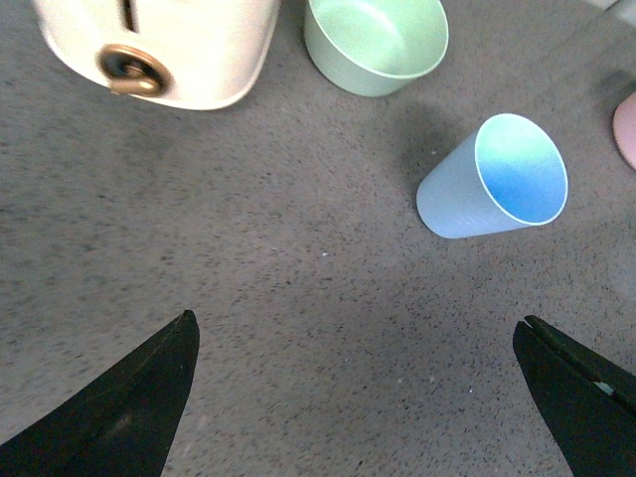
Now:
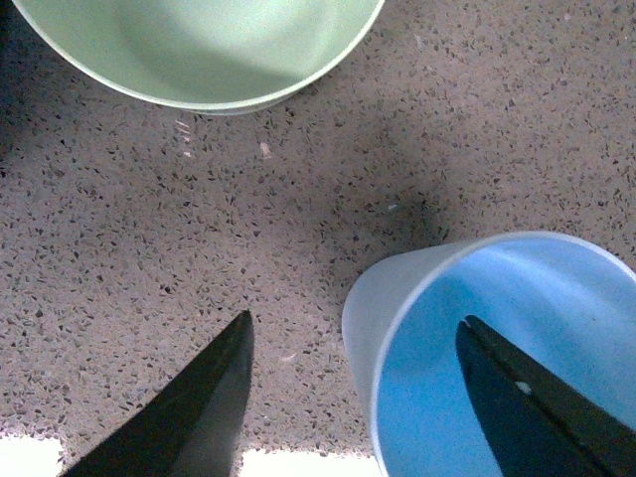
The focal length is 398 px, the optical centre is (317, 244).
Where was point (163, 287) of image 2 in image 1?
[331, 170]
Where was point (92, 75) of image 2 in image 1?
[347, 54]
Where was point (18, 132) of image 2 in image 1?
[265, 86]
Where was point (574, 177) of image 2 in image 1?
hidden
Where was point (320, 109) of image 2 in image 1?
[399, 103]
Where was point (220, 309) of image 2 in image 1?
[357, 186]
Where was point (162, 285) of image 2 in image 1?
[330, 169]
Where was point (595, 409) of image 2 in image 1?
on the gripper
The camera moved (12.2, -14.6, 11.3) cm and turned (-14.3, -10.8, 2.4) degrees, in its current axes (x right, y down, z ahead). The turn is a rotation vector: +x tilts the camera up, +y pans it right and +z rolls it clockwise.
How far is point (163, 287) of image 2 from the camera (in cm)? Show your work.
Same point in image 1: (331, 170)
Lens distortion: small
Without the rotation = (331, 170) rotated by (14.3, 10.8, -2.4) degrees = (407, 54)
Parallax in x = 407 - 163 = 244 px
Pixels from centre = 407 - 317 = 90 px
Depth = (focal length * move right - pixels from centre * move ahead) / parallax = (398 * 12.2 - 90 * 11.3) / 244 = (4855.6 - 1017) / 244 = 3838.6 / 244 = 15.7 cm
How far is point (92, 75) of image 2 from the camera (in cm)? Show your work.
Same point in image 1: (347, 54)
Lens distortion: small
Without the rotation = (347, 54) rotated by (14.3, 10.8, -2.4) degrees = (425, -101)
Parallax in x = 425 - 92 = 333 px
Pixels from centre = 425 - 317 = 108 px
Depth = (focal length * move right - pixels from centre * move ahead) / parallax = (398 * 12.2 - 108 * 11.3) / 333 = (4855.6 - 1220.4) / 333 = 3635.2 / 333 = 10.9 cm
